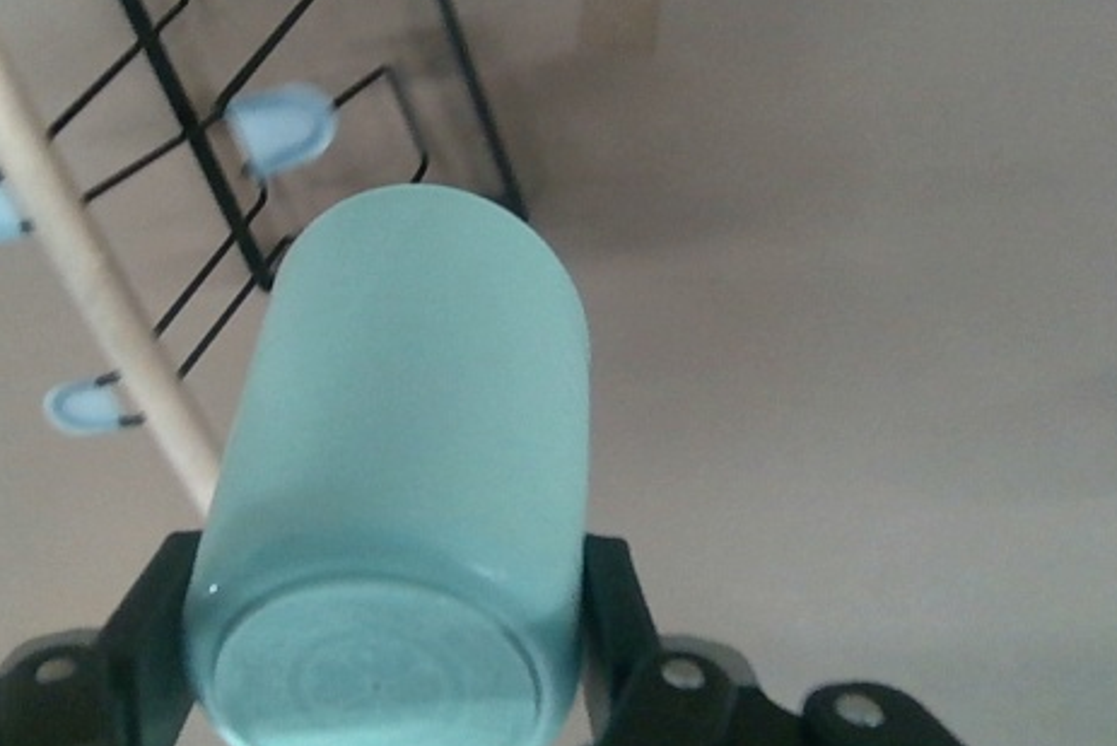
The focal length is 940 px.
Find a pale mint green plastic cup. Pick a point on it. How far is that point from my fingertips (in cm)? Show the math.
Where the fingertips would meet: at (403, 580), depth ≈ 16.4 cm
Pale mint green plastic cup: at (387, 599), depth ≈ 12.1 cm
Forward = object depth − fingertip depth = 12.1 − 16.4 = -4.3 cm
Right of the fingertips ≈ 0.1 cm
Down from the fingertips ≈ -1.3 cm
Total distance = √(forward² + right² + down²) = √((-4.3)² + 0.1² + (-1.3)²) = 4.5 cm
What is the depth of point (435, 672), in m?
0.127
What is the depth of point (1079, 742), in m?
0.485
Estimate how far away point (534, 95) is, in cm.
37.4
